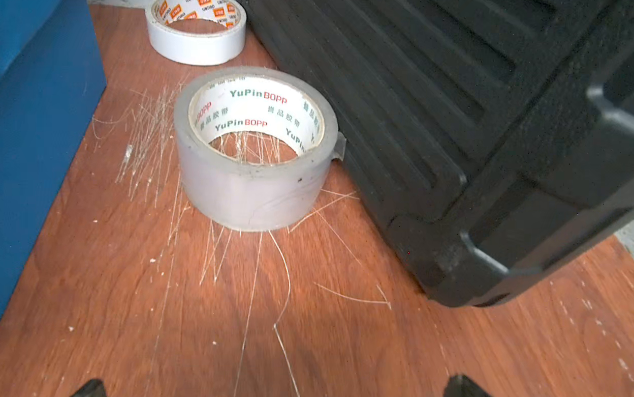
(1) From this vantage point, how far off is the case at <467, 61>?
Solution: 0.137 meters
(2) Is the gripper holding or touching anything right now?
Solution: No, the gripper isn't holding or touching anything.
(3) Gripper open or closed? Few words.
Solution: Open, tips wide apart
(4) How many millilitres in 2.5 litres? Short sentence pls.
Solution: There are 2500 millilitres in 2.5 litres.
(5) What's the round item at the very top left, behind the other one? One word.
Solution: Tape
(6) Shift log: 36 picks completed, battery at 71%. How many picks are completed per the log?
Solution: The log shows 36 picks completed.
